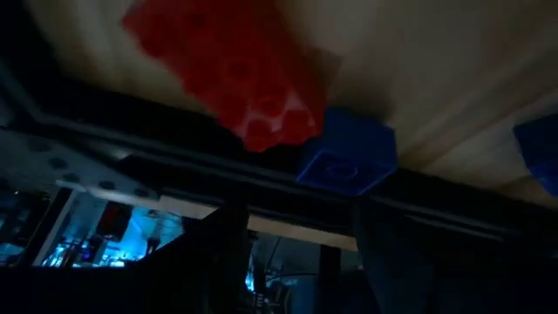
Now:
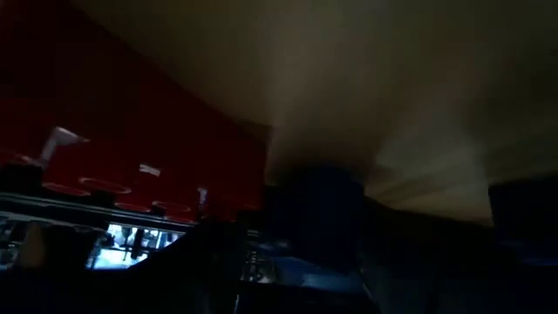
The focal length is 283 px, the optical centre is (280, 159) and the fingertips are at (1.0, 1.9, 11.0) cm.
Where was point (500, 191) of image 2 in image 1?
[530, 129]
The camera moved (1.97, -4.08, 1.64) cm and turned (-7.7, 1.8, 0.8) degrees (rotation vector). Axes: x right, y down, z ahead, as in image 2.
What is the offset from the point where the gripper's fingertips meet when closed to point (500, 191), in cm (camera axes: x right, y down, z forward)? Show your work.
Same point in image 1: (530, 129)
Lens distortion: small
Corrected for the turn = (530, 129) rotated by (7.7, -1.8, -0.8) degrees = (520, 88)
Parallax in y = 88 - 191 = -103 px
Pixels from centre = 88 - 159 = -71 px
Depth = (focal length × move down - pixels from centre × move ahead) / parallax = (283 × (-4.08) - (-71) × 1.64) / (-103) = (-1154.64 - (-116.44)) / (-103) = -1038.2 / (-103) = 10.1 cm
Right of the camera = (x - centre x) × depth / focal length = (500 - 280) × 10.1 / 283 = 7.9 cm
Down from the camera = (y - centre y) × depth / focal length = (191 - 159) × 10.1 / 283 = 1.1 cm
From the fingertips = (right, down, depth) - fingertips = (7.9, 1.1, 10.1) - (1.0, 1.9, 11.0) = (6.9, -0.8, -0.9) cm
Would closing now pinch that exact spot? no
